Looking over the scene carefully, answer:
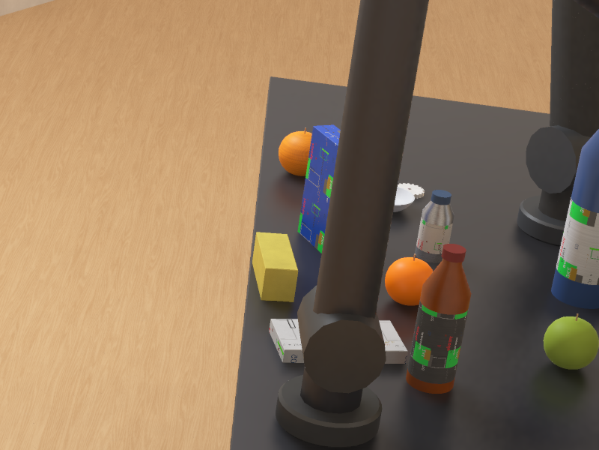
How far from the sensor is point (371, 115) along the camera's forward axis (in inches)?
73.51

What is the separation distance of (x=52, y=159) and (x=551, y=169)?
2.190m

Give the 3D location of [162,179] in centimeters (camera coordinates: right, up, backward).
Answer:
(-37.8, 12.5, -453.2)

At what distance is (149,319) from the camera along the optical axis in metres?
3.758

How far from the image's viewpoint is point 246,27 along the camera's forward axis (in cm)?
595.1

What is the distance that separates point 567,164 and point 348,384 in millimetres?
799

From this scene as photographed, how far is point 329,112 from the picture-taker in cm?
314.0

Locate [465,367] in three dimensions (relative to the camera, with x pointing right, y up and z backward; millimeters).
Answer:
(227, -195, -2252)

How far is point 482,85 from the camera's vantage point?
570.0 centimetres

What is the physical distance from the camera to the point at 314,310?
1.996m

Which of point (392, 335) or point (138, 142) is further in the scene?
point (138, 142)

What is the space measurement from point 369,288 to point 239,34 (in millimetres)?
3987

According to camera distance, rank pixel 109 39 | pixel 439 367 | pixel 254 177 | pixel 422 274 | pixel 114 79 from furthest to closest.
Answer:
1. pixel 109 39
2. pixel 114 79
3. pixel 254 177
4. pixel 422 274
5. pixel 439 367

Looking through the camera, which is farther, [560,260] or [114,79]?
[114,79]

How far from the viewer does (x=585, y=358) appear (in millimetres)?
2257

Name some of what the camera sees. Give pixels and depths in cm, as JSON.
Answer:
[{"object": "block", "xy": [275, 267], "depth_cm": 234.4}]

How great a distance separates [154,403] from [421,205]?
91.5 centimetres

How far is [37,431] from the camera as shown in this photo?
10.685 ft
